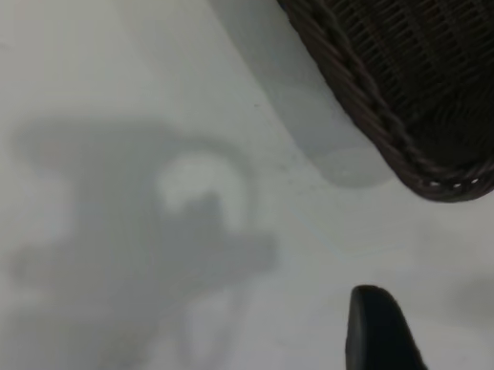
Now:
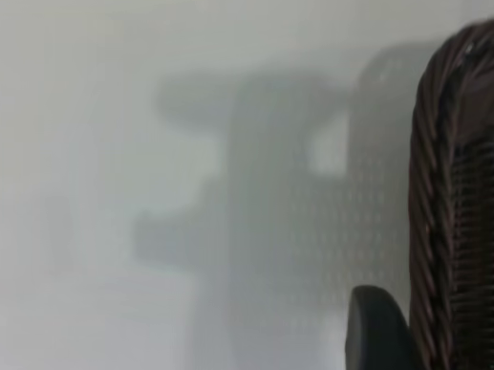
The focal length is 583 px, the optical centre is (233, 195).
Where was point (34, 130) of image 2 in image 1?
out of view
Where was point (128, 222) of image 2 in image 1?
out of view
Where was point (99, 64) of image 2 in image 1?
out of view
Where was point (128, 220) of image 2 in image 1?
out of view
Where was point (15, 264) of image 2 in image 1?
out of view
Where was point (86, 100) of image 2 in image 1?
out of view
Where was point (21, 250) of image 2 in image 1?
out of view
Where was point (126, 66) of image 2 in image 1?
out of view
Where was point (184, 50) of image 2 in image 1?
out of view
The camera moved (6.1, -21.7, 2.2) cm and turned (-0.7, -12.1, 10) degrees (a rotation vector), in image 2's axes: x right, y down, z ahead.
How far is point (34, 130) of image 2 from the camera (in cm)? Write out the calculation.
Match in image 1: out of view, so can't triangulate
Depth ≈ 32.6 cm
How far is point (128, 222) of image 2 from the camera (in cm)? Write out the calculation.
Match in image 1: out of view, so can't triangulate
Depth ≈ 32.8 cm
